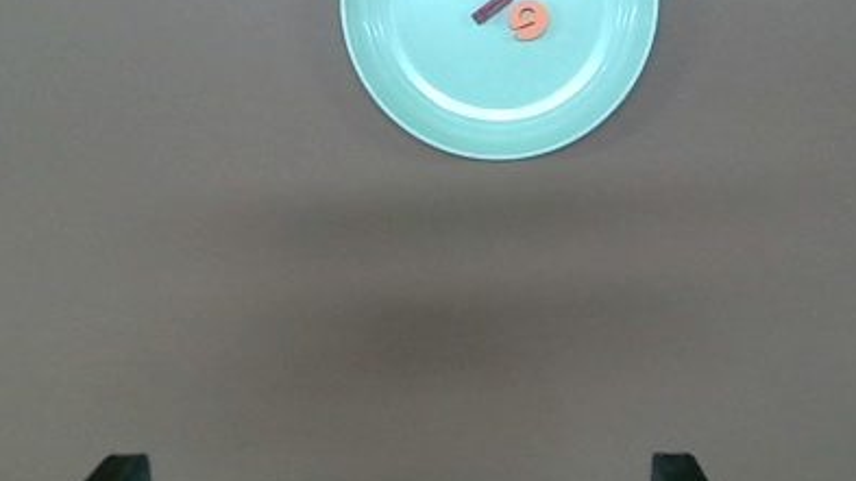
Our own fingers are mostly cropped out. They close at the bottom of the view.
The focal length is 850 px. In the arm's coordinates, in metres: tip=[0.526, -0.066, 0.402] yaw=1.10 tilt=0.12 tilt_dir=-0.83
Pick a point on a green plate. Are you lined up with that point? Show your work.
Green plate: pixel (473, 90)
Spot straight below the gripper: (467, 128)
Gap right in the image: about 0.005 m
Gap up in the image: about 0.024 m
Image right, in the arm's axes = (cos(yaw), sin(yaw)) = (cos(1.10), sin(1.10)) = (0.454, 0.891)
Image up, in the arm's axes = (-sin(yaw), cos(yaw)) = (-0.891, 0.454)
Move = gap right * image right + gap up * image up = 0.005 * (0.454, 0.891) + 0.024 * (-0.891, 0.454) = (-0.019, 0.015) m
Goal = tip + move = (0.526, -0.066) + (-0.019, 0.015) = (0.507, -0.051) m
Length of the move = sqrt((-0.019)^2 + 0.015^2) = 0.024 m
Lined up (within 0.02 m)? 0.024 >= 0.02, so no
